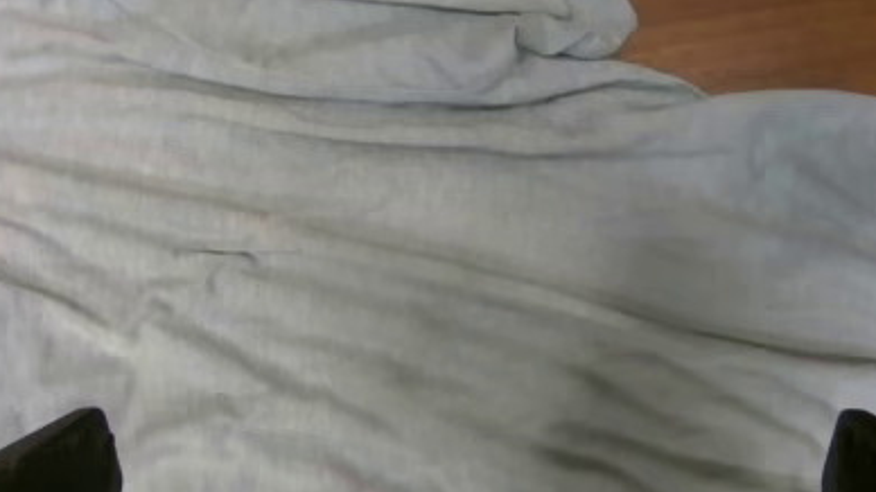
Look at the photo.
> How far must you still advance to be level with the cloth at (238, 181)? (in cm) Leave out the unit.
20.2
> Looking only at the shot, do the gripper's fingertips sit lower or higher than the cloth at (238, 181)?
lower
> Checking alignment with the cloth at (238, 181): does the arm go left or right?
left
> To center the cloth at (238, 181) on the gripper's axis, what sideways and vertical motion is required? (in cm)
left: 9.9 and down: 5.9
